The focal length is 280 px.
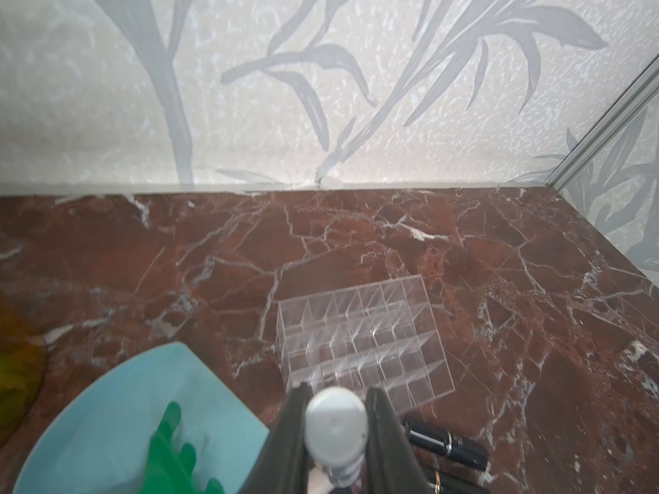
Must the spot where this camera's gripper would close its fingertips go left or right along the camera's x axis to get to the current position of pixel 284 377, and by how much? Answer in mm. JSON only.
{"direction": "left", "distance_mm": 44}

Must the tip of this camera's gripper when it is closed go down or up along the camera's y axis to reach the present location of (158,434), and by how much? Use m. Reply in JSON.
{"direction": "down", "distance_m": 0.083}

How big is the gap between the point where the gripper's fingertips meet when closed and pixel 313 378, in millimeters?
168

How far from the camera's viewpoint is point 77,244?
302 mm

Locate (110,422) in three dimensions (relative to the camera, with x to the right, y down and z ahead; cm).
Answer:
(-16.7, 12.6, 21.6)

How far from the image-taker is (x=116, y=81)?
12.13 inches

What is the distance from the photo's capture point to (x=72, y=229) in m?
0.312

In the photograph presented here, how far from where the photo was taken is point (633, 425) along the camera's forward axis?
12.21 inches

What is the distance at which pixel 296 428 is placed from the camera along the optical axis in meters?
0.074

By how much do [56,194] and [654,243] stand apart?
991 millimetres

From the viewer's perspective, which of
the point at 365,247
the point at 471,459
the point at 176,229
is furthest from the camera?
the point at 365,247

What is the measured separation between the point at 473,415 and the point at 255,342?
0.762 ft

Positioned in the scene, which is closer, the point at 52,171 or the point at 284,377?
the point at 284,377

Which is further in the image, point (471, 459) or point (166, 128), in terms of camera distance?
point (166, 128)

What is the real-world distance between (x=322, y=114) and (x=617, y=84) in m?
0.594

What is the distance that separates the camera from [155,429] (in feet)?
0.722

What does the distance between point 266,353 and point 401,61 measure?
38.9 cm

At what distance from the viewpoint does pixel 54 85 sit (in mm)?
295

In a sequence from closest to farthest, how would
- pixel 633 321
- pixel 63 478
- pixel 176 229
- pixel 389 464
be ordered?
pixel 389 464
pixel 63 478
pixel 176 229
pixel 633 321

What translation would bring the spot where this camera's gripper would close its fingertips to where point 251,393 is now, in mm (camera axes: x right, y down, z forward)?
(-72, 73, 155)

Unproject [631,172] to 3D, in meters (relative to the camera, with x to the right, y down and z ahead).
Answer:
(0.629, -0.146, 0.557)

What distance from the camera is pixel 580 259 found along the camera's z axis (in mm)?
485

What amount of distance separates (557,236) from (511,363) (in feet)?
1.049

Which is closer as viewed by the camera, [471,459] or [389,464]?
[389,464]

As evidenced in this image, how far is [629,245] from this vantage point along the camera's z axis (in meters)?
0.568

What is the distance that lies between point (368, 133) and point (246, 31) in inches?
8.42

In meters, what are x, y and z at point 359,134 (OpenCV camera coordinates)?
(0.049, -0.169, 0.442)
